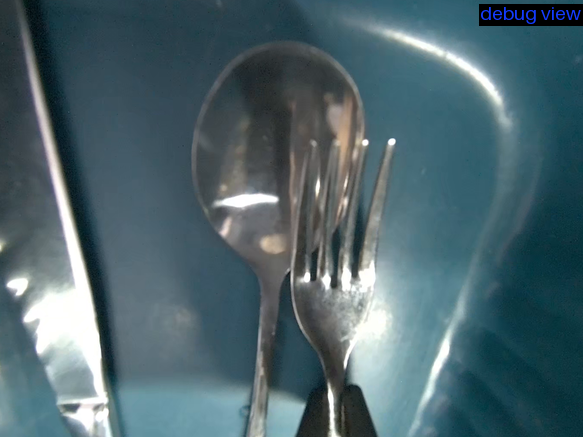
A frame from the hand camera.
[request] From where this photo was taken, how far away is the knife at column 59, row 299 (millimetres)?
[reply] 70
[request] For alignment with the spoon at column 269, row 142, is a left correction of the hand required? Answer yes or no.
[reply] yes
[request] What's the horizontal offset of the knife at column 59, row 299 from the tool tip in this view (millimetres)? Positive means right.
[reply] -64
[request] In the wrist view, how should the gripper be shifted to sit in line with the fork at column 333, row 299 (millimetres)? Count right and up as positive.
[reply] 2, 38
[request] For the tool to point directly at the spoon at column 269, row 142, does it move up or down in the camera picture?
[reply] up
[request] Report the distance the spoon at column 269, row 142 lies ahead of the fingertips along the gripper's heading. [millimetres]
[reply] 5
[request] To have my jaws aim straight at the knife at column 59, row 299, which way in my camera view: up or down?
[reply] up
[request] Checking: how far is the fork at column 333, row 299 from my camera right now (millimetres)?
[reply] 79
